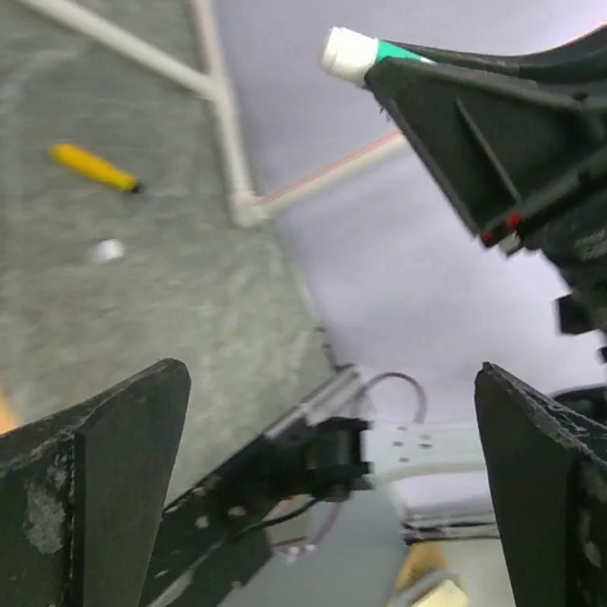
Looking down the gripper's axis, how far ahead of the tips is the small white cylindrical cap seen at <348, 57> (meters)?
0.120 m

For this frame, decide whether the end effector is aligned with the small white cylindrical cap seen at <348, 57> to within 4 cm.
Yes

